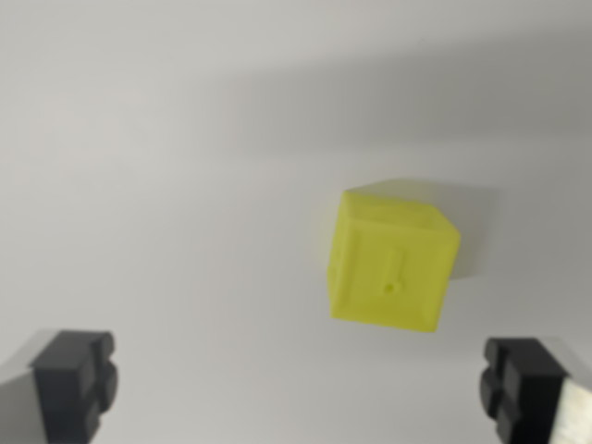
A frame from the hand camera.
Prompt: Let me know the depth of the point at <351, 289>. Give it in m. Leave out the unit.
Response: 0.232

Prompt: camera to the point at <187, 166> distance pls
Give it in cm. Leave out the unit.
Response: 26.6

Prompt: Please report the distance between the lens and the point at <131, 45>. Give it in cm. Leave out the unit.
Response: 24.6

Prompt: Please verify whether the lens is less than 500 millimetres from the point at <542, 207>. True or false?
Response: True.

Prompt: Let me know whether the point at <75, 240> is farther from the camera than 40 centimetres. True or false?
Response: False.

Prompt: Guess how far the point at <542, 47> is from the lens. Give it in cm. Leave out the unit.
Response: 24.6

